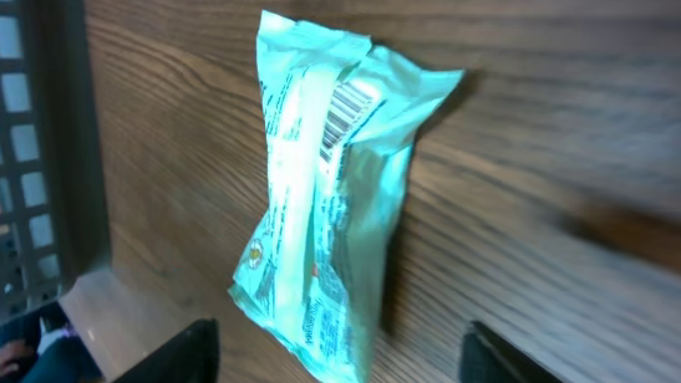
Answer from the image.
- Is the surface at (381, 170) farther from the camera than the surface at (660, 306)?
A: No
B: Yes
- B
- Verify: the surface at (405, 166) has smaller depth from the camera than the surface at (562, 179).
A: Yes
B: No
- B
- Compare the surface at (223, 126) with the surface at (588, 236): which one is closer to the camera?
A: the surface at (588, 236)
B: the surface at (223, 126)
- A
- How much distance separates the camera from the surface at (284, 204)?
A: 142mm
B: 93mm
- A
